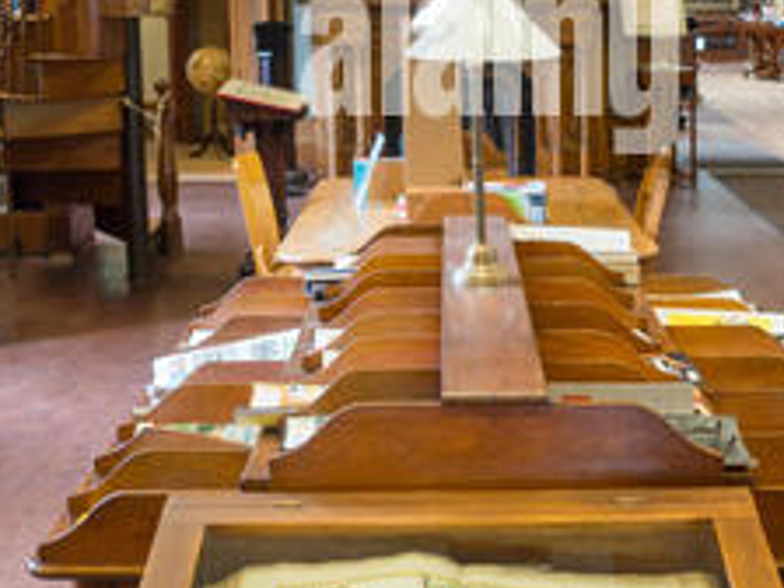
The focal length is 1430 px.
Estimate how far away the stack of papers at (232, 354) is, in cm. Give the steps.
Edges: (151, 375), (297, 339)
Physical size ≈ 29.3 cm
Size in the image = √((297 − 151)² + (375 − 339)²) = 150 px
Depth = focal length × physical size / size in the image = 1430 × 29.3 / 150 = 279.3 cm
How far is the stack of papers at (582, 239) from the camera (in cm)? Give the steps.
Edges: (512, 227), (640, 274)
Physical size ≈ 39.6 cm
Size in the image = √((640 − 512)² + (274 − 227)²) = 136 px
Depth = focal length × physical size / size in the image = 1430 × 39.6 / 136 = 416.4 cm
